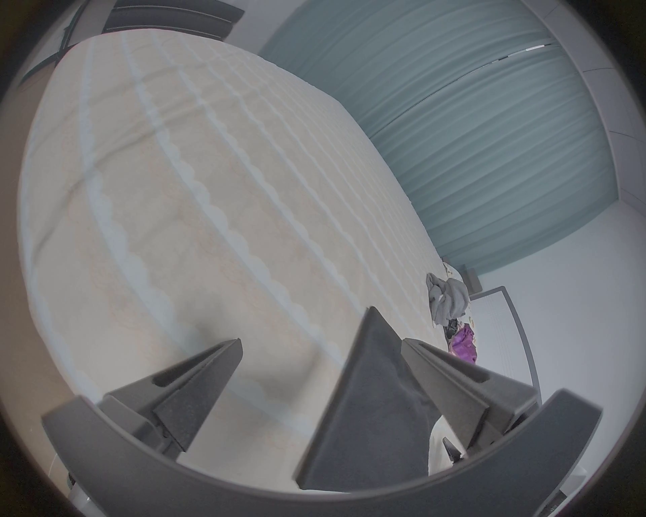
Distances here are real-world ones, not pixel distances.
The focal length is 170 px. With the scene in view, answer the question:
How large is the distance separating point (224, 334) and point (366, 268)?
22.4cm

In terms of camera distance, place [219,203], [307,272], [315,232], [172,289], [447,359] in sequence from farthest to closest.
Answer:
[315,232]
[307,272]
[219,203]
[172,289]
[447,359]

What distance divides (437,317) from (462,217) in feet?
4.35

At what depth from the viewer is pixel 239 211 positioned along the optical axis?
0.15m

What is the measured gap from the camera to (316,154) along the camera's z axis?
0.32 metres

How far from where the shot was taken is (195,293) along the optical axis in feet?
0.34

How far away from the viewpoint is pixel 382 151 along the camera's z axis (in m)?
1.31

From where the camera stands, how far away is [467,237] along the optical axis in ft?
4.37

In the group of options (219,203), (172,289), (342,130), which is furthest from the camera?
(342,130)

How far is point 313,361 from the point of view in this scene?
0.15 metres

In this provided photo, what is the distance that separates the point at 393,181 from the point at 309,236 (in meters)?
0.92

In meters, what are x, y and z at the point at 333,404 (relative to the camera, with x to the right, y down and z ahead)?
(0.011, 0.136, 0.133)

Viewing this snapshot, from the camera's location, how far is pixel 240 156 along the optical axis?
17.5cm

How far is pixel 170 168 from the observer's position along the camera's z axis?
11.2 centimetres

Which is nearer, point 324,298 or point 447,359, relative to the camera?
point 447,359

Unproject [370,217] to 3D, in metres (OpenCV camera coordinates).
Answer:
(0.108, -0.090, 0.374)

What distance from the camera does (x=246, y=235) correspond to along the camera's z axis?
14.9 cm

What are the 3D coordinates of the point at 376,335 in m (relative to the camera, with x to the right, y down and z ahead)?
(0.070, 0.099, 0.208)

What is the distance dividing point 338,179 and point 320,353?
12.40 inches

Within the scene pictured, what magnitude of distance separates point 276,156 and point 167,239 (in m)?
0.18

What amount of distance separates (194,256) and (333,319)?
0.15 m

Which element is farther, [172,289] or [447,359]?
[172,289]

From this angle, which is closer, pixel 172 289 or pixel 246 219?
pixel 172 289
